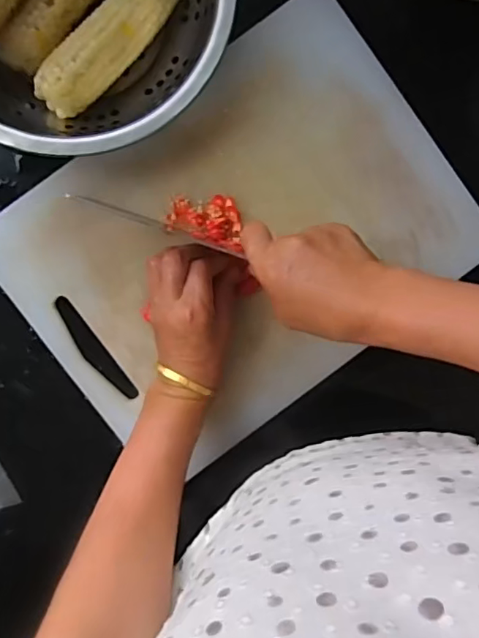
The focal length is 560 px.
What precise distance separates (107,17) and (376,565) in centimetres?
43.3

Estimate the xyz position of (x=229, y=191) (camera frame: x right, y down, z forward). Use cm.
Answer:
(-0.9, -11.6, 49.4)

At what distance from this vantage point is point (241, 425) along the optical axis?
0.524 metres

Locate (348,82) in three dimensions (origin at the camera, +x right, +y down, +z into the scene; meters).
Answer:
(0.097, -0.211, 0.482)

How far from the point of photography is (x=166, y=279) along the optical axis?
0.442 meters

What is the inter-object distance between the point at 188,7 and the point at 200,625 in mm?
465

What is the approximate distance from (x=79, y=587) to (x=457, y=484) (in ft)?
0.805

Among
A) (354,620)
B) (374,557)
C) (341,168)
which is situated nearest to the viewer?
(354,620)

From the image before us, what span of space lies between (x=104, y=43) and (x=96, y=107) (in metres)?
0.063

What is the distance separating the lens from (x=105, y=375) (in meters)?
0.521

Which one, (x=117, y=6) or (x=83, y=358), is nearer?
(x=117, y=6)

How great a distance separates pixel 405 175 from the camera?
0.495m

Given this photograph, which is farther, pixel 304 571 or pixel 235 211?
pixel 235 211

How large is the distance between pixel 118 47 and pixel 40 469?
38.7 cm

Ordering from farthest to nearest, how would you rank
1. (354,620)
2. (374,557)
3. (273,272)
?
1. (273,272)
2. (374,557)
3. (354,620)

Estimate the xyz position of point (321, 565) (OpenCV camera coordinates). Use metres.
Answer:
(0.031, 0.094, 0.221)

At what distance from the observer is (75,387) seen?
50.9 cm

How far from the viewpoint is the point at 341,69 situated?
1.573 ft

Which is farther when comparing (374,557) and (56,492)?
(56,492)

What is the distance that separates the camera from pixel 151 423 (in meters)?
0.445

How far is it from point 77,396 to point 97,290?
0.325ft

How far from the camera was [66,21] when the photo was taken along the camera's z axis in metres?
0.449

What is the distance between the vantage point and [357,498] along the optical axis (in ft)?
0.862
